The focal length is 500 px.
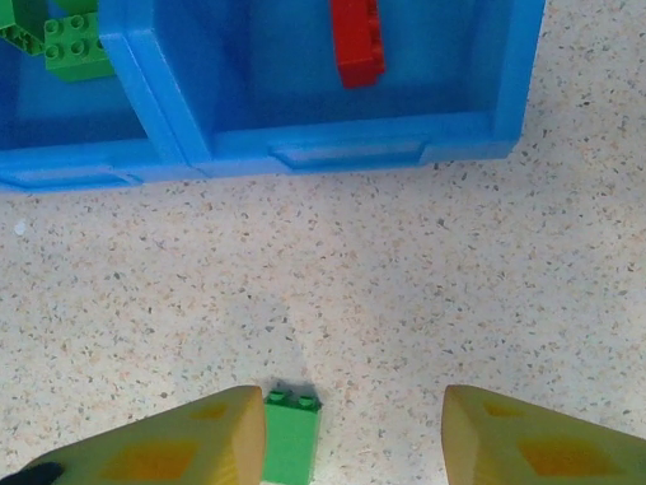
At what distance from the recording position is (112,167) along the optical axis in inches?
9.59

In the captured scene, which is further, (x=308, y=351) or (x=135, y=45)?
(x=308, y=351)

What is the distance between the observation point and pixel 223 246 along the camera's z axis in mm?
288

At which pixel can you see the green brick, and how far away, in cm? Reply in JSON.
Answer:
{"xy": [290, 438], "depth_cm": 25.4}

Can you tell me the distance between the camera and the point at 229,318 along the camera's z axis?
0.282 metres

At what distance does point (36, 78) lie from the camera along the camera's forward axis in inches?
12.48

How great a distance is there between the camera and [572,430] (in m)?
0.070

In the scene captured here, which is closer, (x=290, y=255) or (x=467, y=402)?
(x=467, y=402)

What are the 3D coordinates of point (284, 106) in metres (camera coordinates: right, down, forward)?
(-0.022, -0.079, 0.286)

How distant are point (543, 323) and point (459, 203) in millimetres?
76

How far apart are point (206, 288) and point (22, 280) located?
11.8 cm

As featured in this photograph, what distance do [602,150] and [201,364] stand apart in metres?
0.247

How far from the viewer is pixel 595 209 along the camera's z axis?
0.834 feet

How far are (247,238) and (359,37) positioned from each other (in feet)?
0.408

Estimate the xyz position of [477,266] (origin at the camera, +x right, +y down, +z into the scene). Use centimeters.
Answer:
(8.2, 1.3, 26.2)

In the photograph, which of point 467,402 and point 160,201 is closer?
point 467,402

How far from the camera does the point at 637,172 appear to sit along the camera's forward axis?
0.252 metres

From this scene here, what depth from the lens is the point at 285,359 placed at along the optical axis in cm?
27.4
